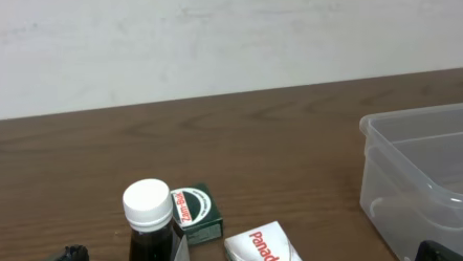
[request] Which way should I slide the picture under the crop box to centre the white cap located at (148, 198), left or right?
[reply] Right
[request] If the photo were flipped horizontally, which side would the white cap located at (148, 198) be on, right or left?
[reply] Right
